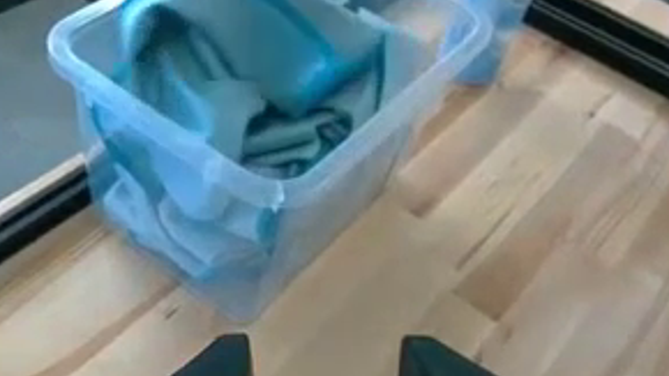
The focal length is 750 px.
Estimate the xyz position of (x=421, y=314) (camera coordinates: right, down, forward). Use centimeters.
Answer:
(5.9, 9.0, 52.8)

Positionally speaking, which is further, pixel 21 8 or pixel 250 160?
pixel 21 8

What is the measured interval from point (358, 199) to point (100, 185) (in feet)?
0.607

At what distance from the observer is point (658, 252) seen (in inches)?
24.61

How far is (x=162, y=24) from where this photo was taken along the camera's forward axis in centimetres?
43.1

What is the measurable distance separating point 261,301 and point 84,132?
15.7 cm

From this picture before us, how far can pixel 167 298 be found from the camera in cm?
49.1

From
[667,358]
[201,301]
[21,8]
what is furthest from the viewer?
[21,8]

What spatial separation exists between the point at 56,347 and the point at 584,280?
39.0 cm

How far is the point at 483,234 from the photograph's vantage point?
0.598 m

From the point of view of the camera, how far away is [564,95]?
75.7cm

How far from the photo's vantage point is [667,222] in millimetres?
655

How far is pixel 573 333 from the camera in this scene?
1.790 feet

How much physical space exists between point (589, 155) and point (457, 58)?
0.857 ft

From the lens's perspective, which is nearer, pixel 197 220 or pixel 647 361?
pixel 197 220

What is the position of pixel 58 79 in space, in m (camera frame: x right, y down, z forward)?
(-0.749, -0.293, 1.986)

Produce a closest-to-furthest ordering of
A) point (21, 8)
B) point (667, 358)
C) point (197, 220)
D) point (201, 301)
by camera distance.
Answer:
1. point (197, 220)
2. point (201, 301)
3. point (667, 358)
4. point (21, 8)

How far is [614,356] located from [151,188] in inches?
13.50

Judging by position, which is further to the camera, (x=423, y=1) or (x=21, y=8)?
(x=21, y=8)

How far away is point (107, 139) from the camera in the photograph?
45.1 cm

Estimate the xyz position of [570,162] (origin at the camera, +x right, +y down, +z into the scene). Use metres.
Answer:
(0.207, -0.021, 0.685)

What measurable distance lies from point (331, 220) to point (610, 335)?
0.722 feet

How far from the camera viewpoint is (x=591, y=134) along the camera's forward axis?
2.360 ft
